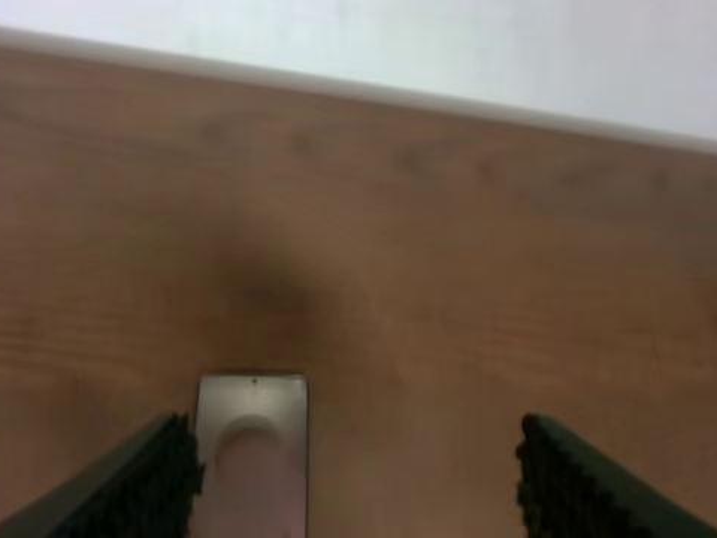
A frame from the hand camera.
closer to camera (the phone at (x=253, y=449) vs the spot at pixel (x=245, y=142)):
the phone at (x=253, y=449)
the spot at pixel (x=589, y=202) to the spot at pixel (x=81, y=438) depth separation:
231 mm
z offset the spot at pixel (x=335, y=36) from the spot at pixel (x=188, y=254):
110 mm
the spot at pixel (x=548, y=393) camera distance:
401 mm
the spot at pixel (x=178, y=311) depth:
364 mm
